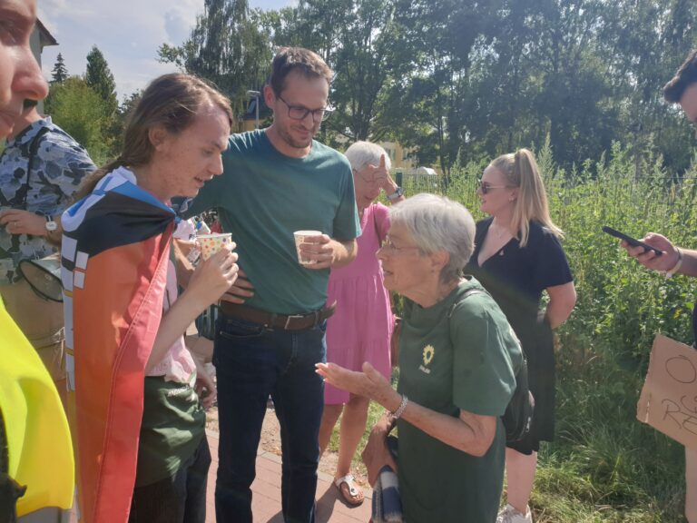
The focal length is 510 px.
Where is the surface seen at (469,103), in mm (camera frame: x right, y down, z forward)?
(9274, -12053, 39312)

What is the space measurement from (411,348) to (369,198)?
1.70 meters

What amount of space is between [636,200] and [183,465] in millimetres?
4630

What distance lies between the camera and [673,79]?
2506mm

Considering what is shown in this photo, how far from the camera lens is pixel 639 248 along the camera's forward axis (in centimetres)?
265

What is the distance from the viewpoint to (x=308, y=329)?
7.91 ft

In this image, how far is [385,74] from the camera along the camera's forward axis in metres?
44.0

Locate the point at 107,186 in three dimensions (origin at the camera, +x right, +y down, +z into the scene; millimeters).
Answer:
(-688, -214, 1467)

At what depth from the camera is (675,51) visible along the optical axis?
112 ft

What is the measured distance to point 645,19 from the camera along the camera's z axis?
114 feet

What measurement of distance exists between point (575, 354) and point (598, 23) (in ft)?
134

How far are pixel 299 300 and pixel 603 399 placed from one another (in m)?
2.82

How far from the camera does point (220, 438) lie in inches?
93.1

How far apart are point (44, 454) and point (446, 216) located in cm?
143

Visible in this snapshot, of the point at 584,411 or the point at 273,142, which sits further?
the point at 584,411

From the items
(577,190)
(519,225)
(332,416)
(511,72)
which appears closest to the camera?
(519,225)

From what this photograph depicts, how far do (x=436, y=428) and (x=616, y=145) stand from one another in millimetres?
4514

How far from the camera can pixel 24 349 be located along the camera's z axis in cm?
85

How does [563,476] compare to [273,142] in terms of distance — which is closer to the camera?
[273,142]

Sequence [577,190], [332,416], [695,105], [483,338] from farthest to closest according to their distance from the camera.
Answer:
[577,190] > [332,416] > [695,105] > [483,338]

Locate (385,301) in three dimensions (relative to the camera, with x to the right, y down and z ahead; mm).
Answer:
(250, 274, 3486)

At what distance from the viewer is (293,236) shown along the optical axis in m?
2.35

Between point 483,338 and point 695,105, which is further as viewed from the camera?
point 695,105
